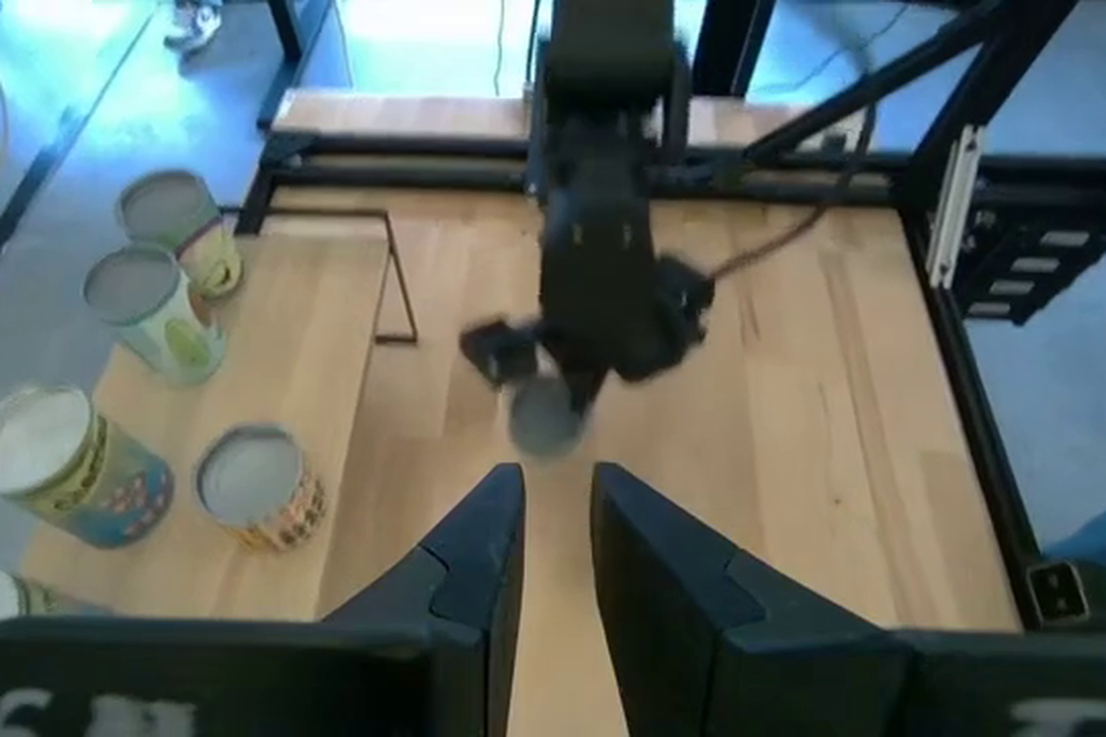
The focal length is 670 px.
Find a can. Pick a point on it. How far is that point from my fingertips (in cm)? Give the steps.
Where the fingertips would meet: at (552, 491), depth ~ 11.0 cm
Can: at (50, 457), depth ~ 35.2 cm
Ahead = object depth - fingertip depth = 35.2 - 11.0 = 24.2 cm
Right of the fingertips ~ -24.6 cm
Down from the fingertips ~ 2.5 cm
Distance = sqrt(ahead**2 + right**2 + down**2) = sqrt(24.2**2 + (-24.6)**2 + 2.5**2) = 34.6 cm
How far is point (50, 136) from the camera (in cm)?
222.6
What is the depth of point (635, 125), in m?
0.36
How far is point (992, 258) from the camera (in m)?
0.76
